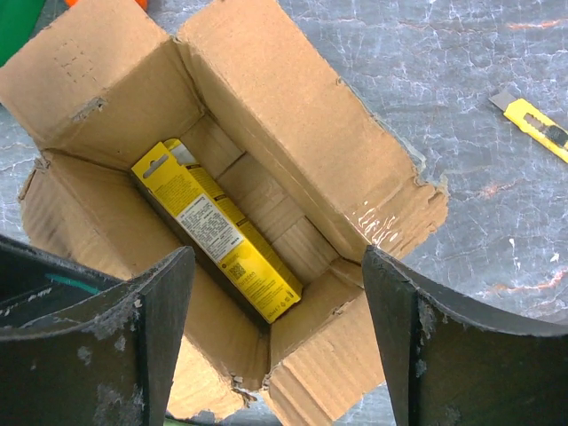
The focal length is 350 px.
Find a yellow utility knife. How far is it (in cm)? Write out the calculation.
Pixel: (519, 111)
Opposite edges: (526, 133), (541, 113)
Span in pixels = √((541 − 526)² + (133 − 113)²) = 25 px
Real span ≈ 2.3 cm
Depth = focal length × real span ÷ span in pixels = 350 × 2.3 ÷ 25 = 32.2 cm
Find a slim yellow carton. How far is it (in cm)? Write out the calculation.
Pixel: (169, 170)
Opposite edges: (150, 150), (287, 308)
Span in pixels = √((287 − 150)² + (308 − 150)²) = 209 px
Real span ≈ 18.4 cm
Depth = focal length × real span ÷ span in pixels = 350 × 18.4 ÷ 209 = 30.8 cm
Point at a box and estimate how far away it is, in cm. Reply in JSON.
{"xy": [101, 88], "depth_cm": 20.6}
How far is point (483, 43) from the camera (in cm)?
34.7
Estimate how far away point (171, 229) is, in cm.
31.9
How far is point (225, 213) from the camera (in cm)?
30.4
